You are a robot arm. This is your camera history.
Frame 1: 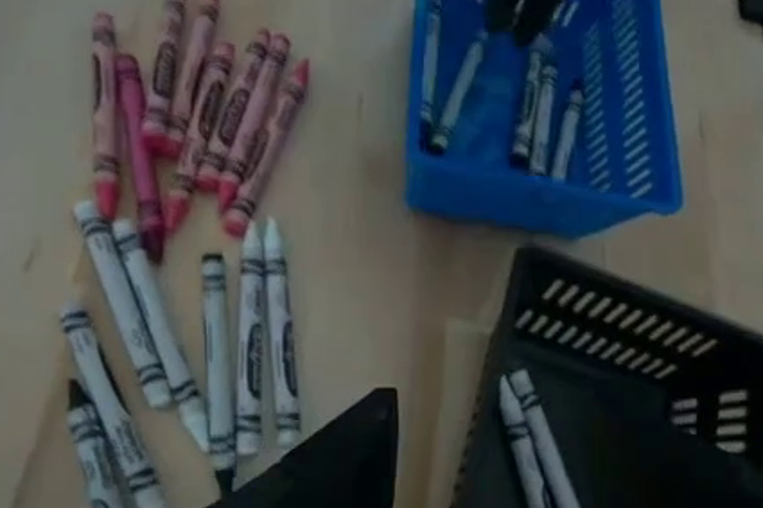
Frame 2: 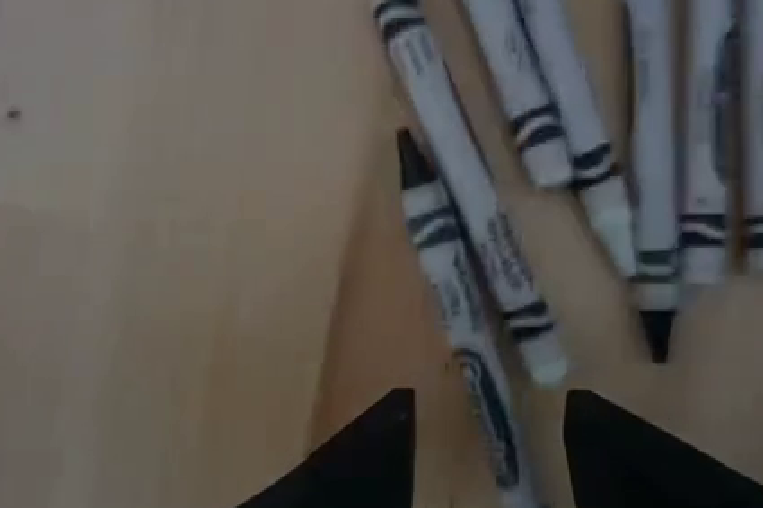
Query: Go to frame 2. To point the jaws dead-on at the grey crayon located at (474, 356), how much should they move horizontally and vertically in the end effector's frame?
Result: 0.4 cm to the left / 1.0 cm up.
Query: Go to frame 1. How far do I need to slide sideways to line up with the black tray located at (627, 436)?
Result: 1.7 cm to the right.
